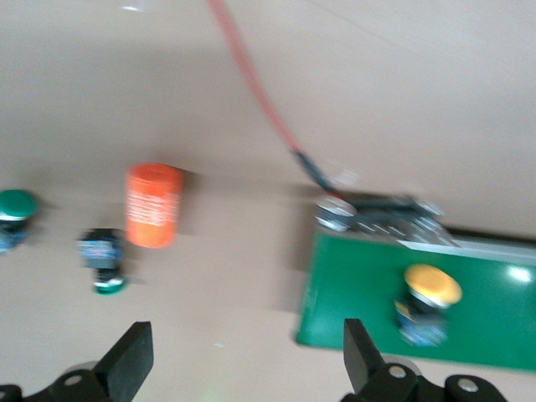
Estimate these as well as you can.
L/R of the orange cylinder w.r.t. gripper ... Left.
approach-axis distance from fingertips to the orange cylinder ... 16 centimetres.
up/down move to align with the orange cylinder (tool frame) ... 5 centimetres up.
